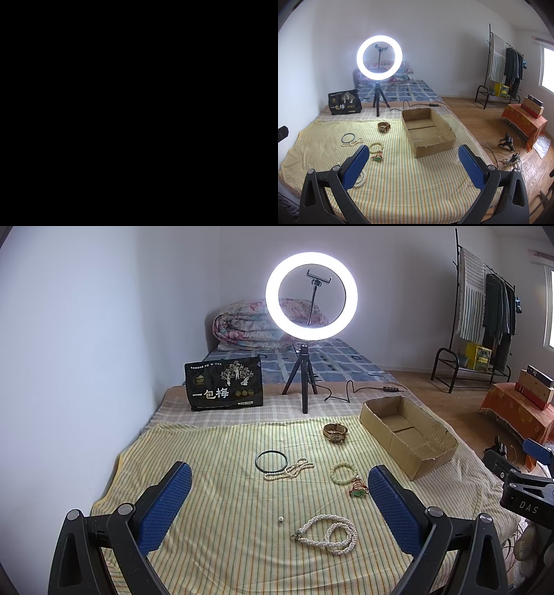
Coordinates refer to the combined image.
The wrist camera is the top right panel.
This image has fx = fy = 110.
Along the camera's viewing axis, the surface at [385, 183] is 10.1 inches out.
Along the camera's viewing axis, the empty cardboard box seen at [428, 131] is 19.3 inches out.
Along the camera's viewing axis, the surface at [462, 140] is 17.3 inches out.
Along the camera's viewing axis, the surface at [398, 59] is 20.0 inches out.
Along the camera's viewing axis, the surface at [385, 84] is 51.2 inches out.
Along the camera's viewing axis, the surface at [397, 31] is 52.9 inches out.
